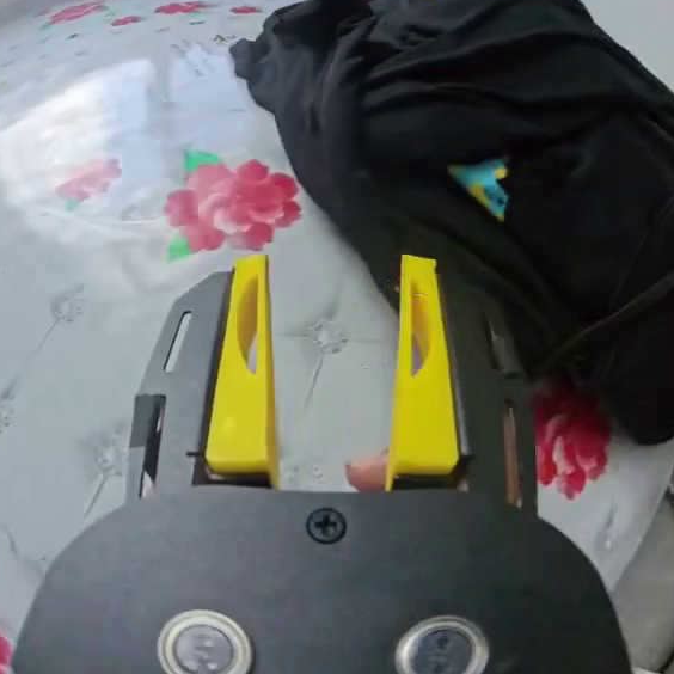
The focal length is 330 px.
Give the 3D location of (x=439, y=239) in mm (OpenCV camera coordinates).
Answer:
(108, -98, 331)

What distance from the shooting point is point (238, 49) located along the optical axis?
50.7cm

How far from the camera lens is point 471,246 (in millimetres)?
323

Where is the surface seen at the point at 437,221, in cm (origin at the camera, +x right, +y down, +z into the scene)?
(10.8, -11.7, 32.8)

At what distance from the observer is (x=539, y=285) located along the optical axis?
12.00 inches

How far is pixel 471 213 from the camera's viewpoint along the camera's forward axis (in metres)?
0.32

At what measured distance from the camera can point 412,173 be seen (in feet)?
1.07

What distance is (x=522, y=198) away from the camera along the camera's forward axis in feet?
0.94

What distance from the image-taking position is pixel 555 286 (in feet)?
1.02

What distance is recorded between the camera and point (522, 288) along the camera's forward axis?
0.32 m

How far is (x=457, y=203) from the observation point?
1.052 feet
